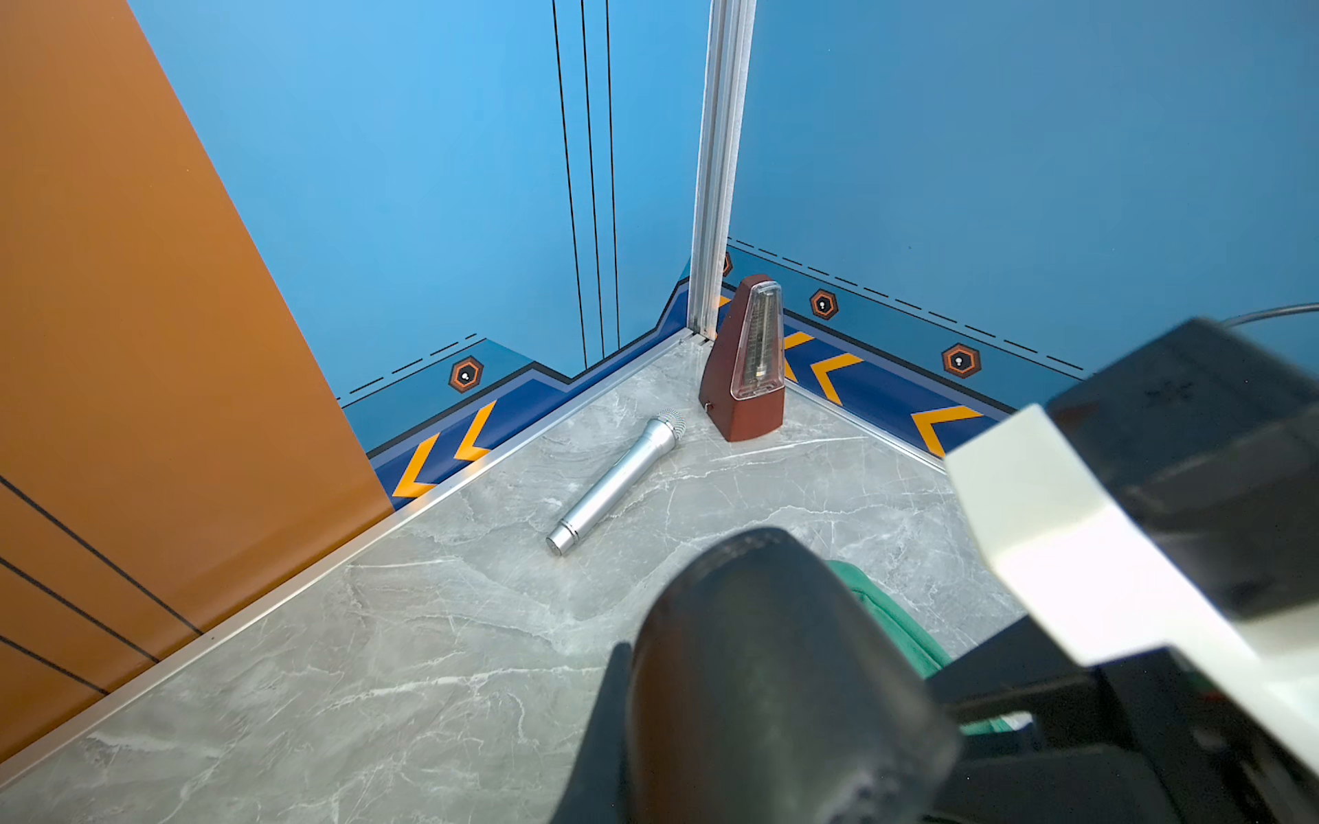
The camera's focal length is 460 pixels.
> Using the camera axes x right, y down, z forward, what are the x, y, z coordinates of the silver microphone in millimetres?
14, 46, 600
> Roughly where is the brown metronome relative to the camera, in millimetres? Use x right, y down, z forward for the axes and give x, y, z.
132, -17, 621
